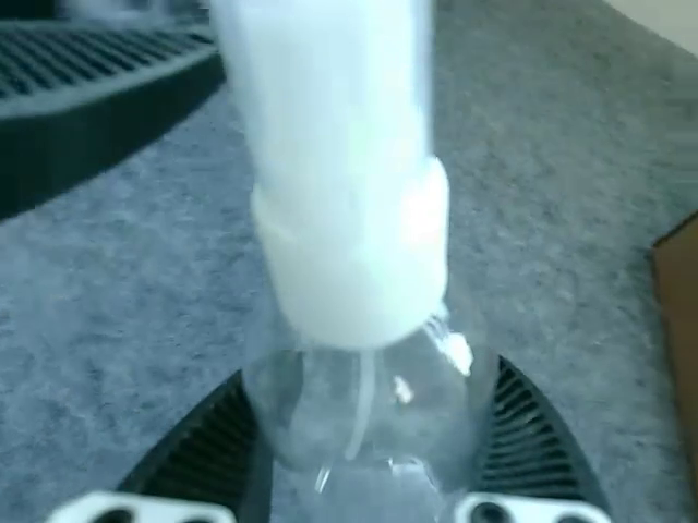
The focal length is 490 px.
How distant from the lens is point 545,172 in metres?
0.27

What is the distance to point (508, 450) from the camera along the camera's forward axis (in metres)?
0.09

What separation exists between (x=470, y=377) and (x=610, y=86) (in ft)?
0.98

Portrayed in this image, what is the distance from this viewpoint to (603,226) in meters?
0.26

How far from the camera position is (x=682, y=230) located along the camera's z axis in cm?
23.4

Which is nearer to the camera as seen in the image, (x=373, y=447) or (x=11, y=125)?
(x=11, y=125)

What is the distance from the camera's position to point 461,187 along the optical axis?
0.26 meters

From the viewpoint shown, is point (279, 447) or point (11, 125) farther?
point (279, 447)

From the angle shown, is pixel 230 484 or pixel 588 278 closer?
pixel 230 484

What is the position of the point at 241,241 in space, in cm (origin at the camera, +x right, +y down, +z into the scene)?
(-5.4, -0.9, 21.9)

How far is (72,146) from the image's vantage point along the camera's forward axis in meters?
0.08

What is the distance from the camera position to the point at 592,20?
0.36 metres

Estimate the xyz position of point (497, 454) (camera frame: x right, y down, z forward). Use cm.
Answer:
(2.5, 3.6, 9.2)

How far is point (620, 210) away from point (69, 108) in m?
0.27

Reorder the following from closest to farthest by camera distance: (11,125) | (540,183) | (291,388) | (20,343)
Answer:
(11,125), (291,388), (20,343), (540,183)

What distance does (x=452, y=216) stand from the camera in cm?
24.6

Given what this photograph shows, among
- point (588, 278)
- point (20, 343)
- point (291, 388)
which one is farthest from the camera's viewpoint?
point (588, 278)

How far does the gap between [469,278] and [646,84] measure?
0.21 m

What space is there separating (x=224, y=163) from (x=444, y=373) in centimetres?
18.1

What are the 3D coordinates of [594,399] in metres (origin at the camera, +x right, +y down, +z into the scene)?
(0.099, 0.058, 0.210)

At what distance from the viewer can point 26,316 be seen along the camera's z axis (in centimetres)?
18.7

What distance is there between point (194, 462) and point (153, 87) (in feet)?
0.23
